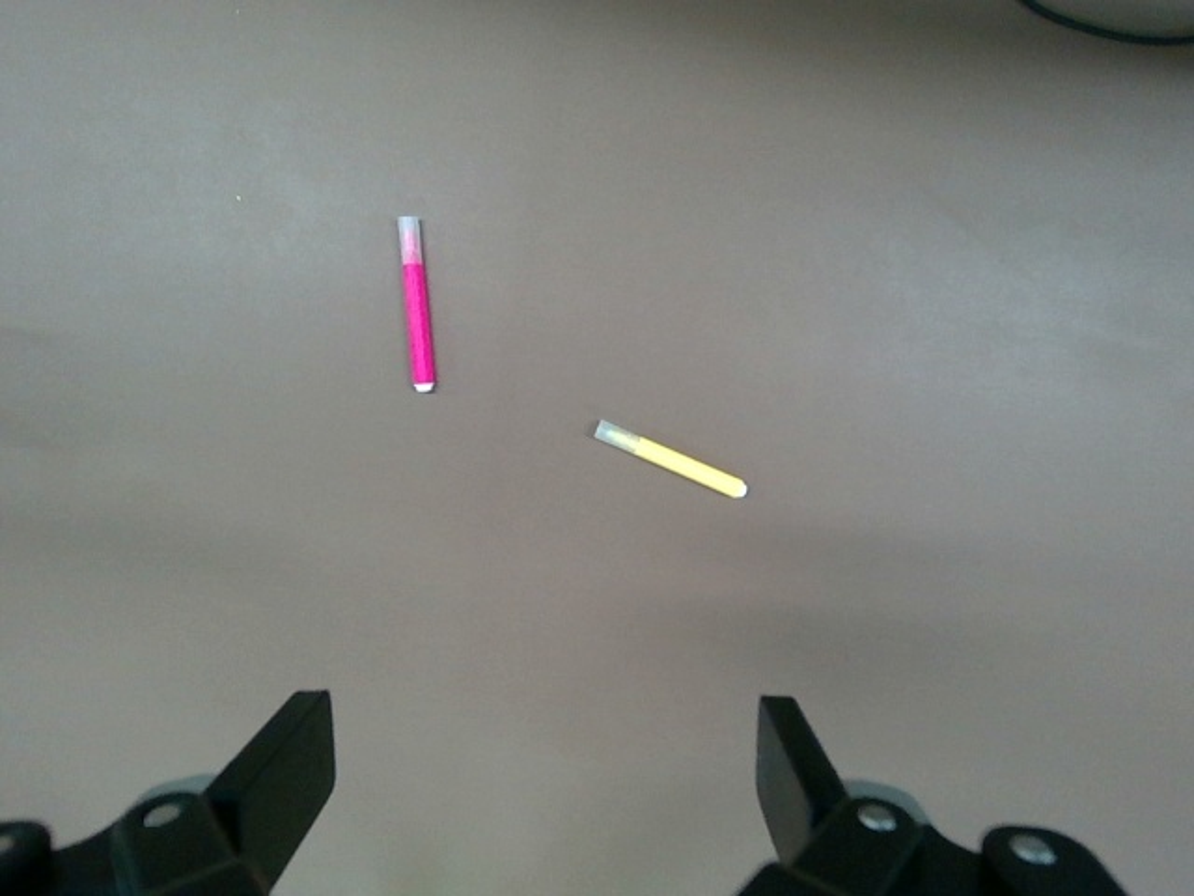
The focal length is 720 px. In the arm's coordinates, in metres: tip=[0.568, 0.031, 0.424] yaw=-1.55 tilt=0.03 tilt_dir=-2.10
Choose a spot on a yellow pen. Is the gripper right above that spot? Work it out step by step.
Yellow pen: at (661, 456)
Spot straight below the gripper: (568, 455)
Error right in the image ≈ 0.074 m
Error up in the image ≈ -0.002 m
Image right, in the arm's axes = (cos(yaw), sin(yaw)) = (cos(-1.55), sin(-1.55)) = (0.021, -1.000)
Image up, in the arm's axes = (-sin(yaw), cos(yaw)) = (1.000, 0.021)
Move = error right × image right + error up × image up = 0.074 × (0.021, -1.000) + (-0.002) × (1.000, 0.021) = (0.000, -0.074) m
Goal = tip + move = (0.568, 0.031) + (0.000, -0.074) = (0.568, -0.043) m
Length of the move = √(0.000² + (-0.074)²) = 0.074 m
Lined up (within 0.02 m)? 0.074 ≥ 0.02, so no
